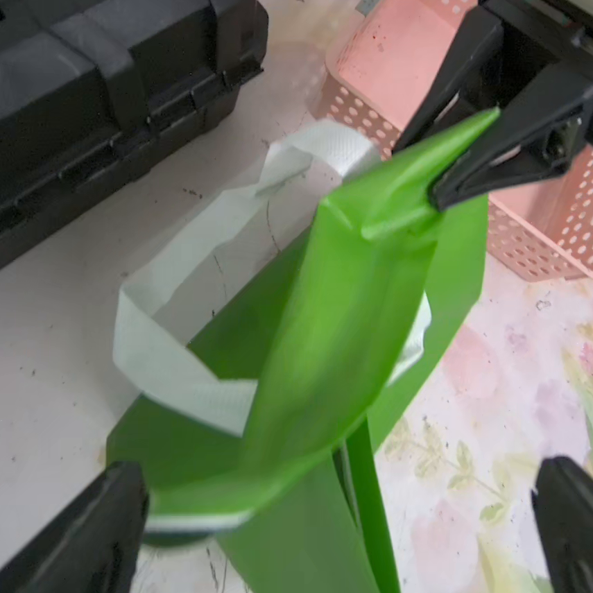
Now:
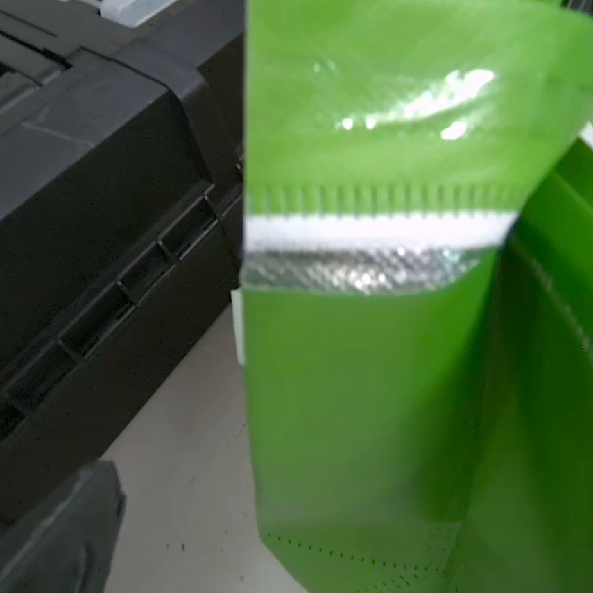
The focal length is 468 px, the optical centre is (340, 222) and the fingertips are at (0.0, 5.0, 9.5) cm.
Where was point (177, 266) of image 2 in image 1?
[71, 195]
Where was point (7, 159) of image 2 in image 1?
out of view
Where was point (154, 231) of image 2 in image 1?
[55, 163]
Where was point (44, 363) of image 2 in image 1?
out of view
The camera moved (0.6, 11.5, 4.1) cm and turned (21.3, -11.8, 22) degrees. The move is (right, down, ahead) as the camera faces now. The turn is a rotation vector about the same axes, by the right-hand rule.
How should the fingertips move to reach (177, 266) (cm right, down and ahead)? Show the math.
Same point in image 1: (71, 195)
Lens distortion: small
With the camera's turn undone = (71, 195) rotated by (-21.3, 11.8, -22) degrees = (212, 452)
Shift in y = 452 − 266 = 186 px
Pixels from centre = 452 − 222 = 230 px
Depth = (focal length × move down − pixels from centre × move ahead) / shift = (468 × 11.5 − 230 × 4.1) / 186 = (5382 − 943) / 186 = 4439 / 186 = 23.9 cm
Right of the camera = (x − centre x) × depth / focal length = (177 − 340) × 23.9 / 468 = -8.3 cm
Down from the camera = (y − centre y) × depth / focal length = (266 − 222) × 23.9 / 468 = 2.2 cm
From the fingertips = (right, down, depth) − fingertips = (-8.3, 2.2, 23.9) − (0.0, 5.0, 9.5) = (-8.3, -2.8, 14.4) cm
Between the fingers? no
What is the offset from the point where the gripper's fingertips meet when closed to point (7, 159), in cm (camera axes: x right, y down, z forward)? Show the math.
Same point in image 1: out of view, so can't triangulate
Estimated depth ≈ 17.6 cm
Right of the camera ≈ -12.5 cm
Down from the camera ≈ -2.2 cm
From the fingertips = (right, down, depth) − fingertips = (-12.5, -2.2, 17.6) − (0.0, 5.0, 9.5) = (-12.5, -7.2, 8.1) cm
Between the fingers? no
